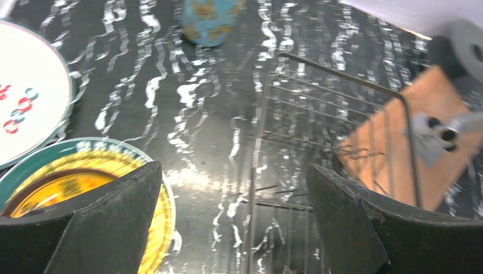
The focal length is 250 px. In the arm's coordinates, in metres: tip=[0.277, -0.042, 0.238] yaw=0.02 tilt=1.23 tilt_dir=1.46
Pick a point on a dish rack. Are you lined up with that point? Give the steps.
Dish rack: pixel (312, 111)
Going straight down, the gripper lands at: (179, 199)
Offset right in the image ≈ 0.237 m
Offset up in the image ≈ 0.171 m
Image right, in the arm's axes = (cos(yaw), sin(yaw)) = (cos(0.02), sin(0.02)) = (1.000, 0.020)
Image up, in the arm's axes = (-sin(yaw), cos(yaw)) = (-0.020, 1.000)
Move = offset right * image right + offset up * image up = 0.237 * (1.000, 0.020) + 0.171 * (-0.020, 1.000) = (0.234, 0.176) m
New position = tip + move = (0.277, -0.042) + (0.234, 0.176) = (0.511, 0.134) m
Length of the move = sqrt(0.234^2 + 0.176^2) = 0.293 m
Lined up (within 0.02 m)? 0.293 >= 0.02, so no
